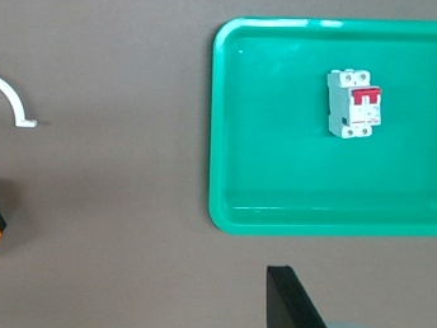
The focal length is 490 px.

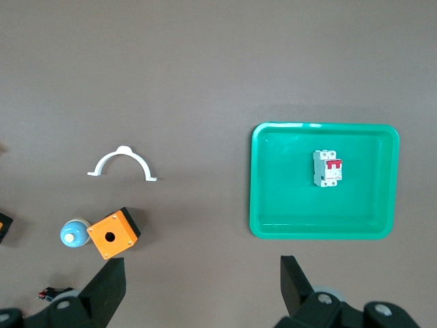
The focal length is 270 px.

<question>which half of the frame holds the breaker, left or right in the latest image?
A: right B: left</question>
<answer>A</answer>
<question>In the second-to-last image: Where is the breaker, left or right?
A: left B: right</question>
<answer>B</answer>
